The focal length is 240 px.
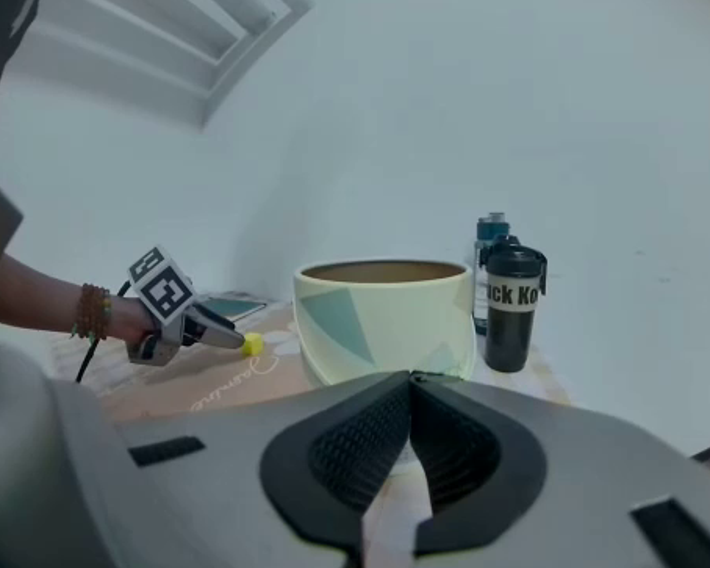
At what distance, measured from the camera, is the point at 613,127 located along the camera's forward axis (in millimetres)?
298

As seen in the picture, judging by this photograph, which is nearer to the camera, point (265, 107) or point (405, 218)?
point (405, 218)

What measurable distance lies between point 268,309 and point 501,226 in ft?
2.165

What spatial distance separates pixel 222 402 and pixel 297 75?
921mm

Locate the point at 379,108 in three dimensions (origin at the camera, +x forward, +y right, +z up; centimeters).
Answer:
(55.5, 4.8, 48.9)

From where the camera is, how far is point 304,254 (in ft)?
2.411

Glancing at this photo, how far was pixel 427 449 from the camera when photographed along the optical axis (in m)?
0.092

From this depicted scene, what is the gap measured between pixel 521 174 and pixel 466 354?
52.1cm

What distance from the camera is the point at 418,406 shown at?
9.9cm

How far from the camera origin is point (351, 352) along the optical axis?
170 mm

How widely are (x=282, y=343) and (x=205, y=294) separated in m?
0.541

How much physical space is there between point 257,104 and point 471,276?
3.172ft

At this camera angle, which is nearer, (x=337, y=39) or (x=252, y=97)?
(x=337, y=39)

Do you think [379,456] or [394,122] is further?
[394,122]

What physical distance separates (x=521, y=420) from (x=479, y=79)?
2.436ft

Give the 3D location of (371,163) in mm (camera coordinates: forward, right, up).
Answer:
(596, 35, 329)

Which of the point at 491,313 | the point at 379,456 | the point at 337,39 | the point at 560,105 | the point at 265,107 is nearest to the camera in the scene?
the point at 379,456

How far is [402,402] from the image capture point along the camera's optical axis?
0.327 feet

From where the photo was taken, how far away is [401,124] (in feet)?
1.773

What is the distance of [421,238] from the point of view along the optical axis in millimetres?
583

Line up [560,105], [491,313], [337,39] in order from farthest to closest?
[337,39] > [560,105] > [491,313]

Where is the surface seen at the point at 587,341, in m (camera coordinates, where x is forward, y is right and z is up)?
(0.448, 0.618, -0.185)

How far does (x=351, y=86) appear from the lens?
573mm
